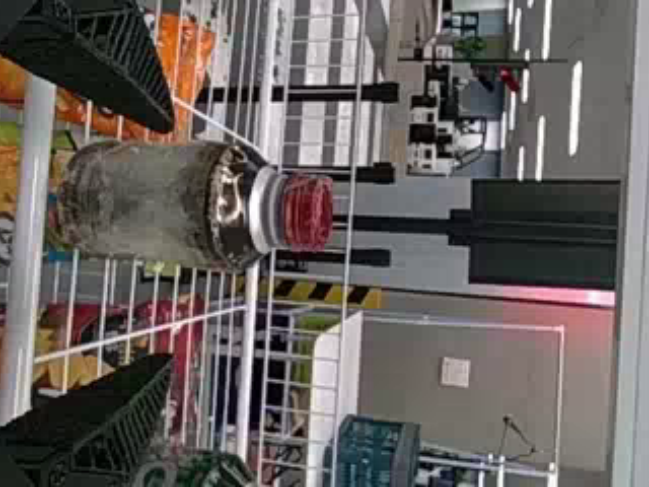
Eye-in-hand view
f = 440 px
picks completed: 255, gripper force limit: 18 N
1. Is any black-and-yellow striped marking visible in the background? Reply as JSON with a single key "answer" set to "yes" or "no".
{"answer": "yes"}
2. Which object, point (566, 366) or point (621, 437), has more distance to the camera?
Point (566, 366) is farther.
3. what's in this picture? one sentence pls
A sideways view of a clear bottle with a red cap between two black gripper fingers, with white wire racks, colourful packages and an indoor room behind it.
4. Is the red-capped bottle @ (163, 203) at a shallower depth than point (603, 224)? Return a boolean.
True
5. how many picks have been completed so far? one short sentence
255 picks have been completed.
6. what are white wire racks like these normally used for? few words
Storing or displaying items
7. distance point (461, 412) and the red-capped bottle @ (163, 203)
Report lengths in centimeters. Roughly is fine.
Estimated: 204 cm.
